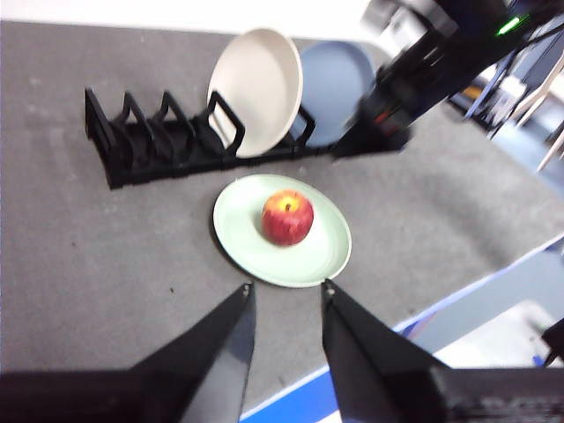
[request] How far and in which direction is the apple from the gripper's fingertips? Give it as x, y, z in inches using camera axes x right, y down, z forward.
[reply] (-0.1, -0.7, 14.8)
